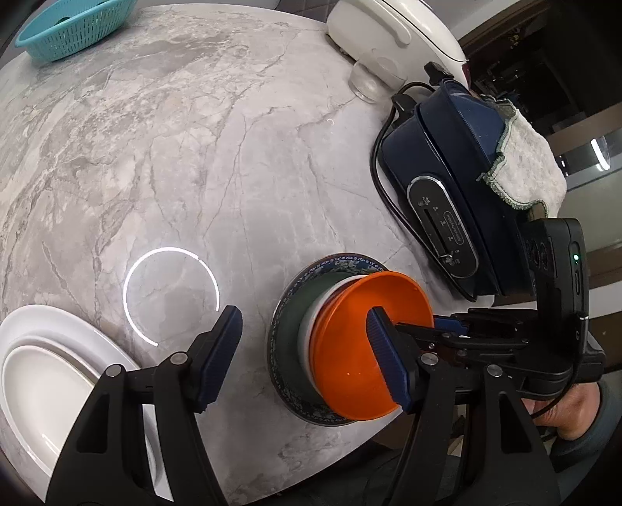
- The spot at (476, 111) is how far from the camera? Reply in plain English.
- About 18.9 centimetres.
- Depth order question: does the spot at (289, 135) come after the spot at (485, 297) going away from the camera? Reply YES or NO.
- NO.
- Which is closer to the camera if you compare the spot at (311, 200) and the spot at (150, 218)? Reply in plain English.
- The spot at (150, 218).
